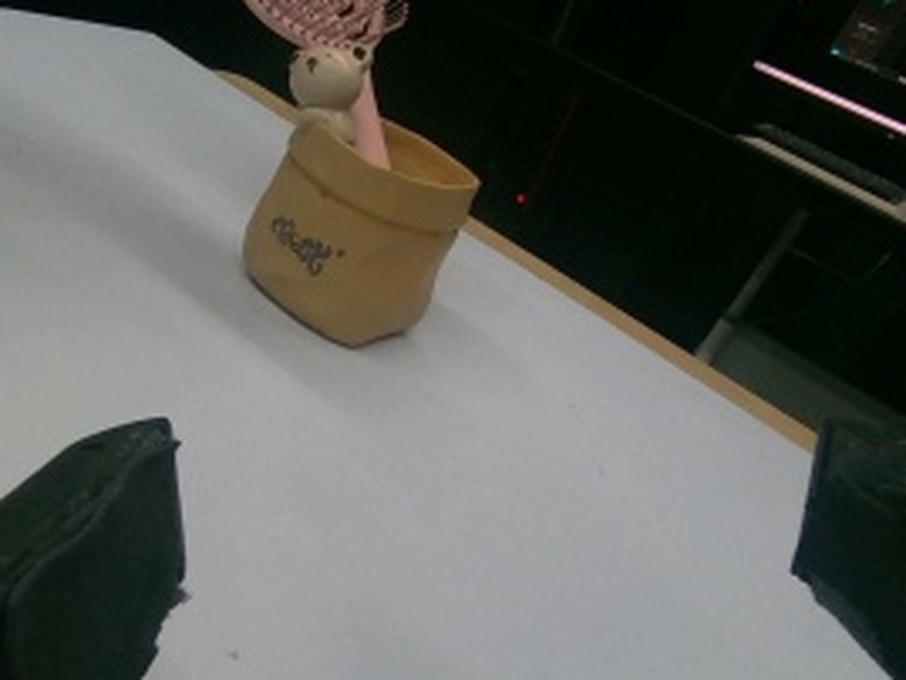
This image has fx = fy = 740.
Is the tan pot small enough across to fit a 9 centimetres opening? True or false?
True
